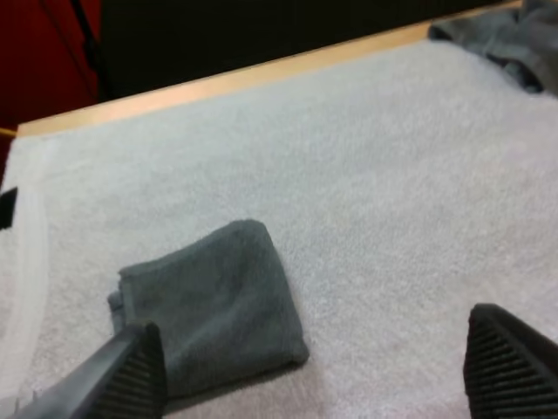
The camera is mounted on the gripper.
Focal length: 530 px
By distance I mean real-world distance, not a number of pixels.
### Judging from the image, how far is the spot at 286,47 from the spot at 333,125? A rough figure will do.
It comes to 67 cm.

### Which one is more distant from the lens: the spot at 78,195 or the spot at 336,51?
The more distant is the spot at 336,51.

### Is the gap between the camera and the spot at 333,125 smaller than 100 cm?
yes

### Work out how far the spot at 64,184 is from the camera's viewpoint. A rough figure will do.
Around 62 cm.

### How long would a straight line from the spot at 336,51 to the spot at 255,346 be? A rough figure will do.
Estimated: 51 cm.

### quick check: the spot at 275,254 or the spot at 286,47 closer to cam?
I'd say the spot at 275,254.

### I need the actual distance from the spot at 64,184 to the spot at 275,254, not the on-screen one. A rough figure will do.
It's about 30 cm.

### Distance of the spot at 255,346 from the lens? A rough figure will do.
It's 39 cm away.

